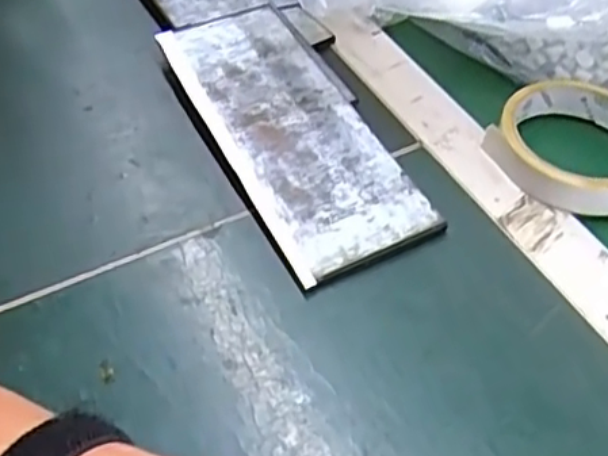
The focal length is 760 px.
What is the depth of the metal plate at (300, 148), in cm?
44.0
